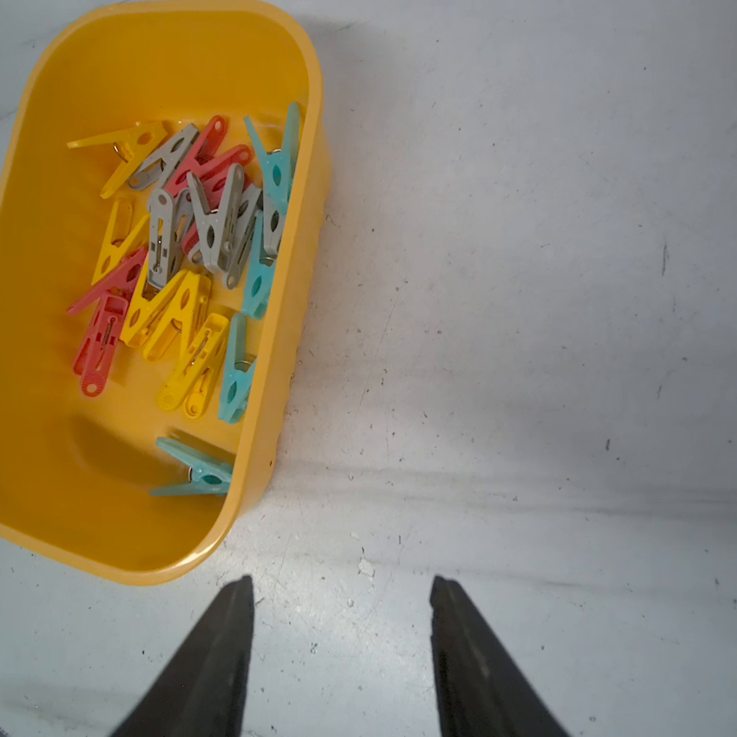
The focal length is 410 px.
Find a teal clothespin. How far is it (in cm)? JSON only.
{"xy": [236, 377], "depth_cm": 22.5}
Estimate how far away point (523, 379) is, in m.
0.204
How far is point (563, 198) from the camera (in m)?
0.209
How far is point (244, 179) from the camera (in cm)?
24.0
